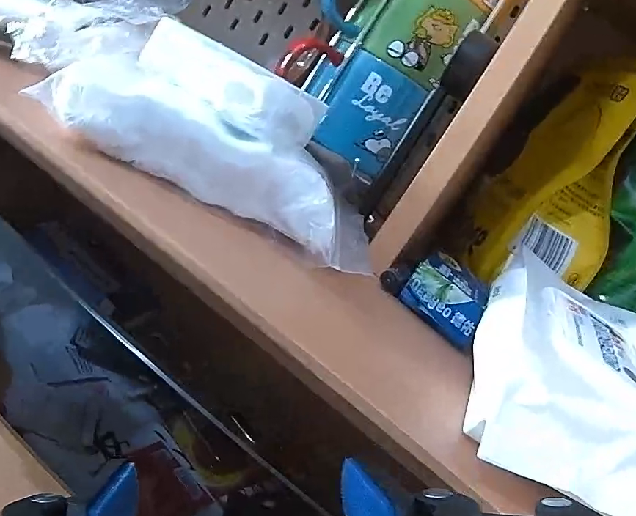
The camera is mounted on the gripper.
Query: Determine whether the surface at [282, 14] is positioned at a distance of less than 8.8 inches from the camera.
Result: No
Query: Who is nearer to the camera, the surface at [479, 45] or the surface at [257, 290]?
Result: The surface at [257, 290]
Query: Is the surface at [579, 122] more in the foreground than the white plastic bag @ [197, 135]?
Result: No
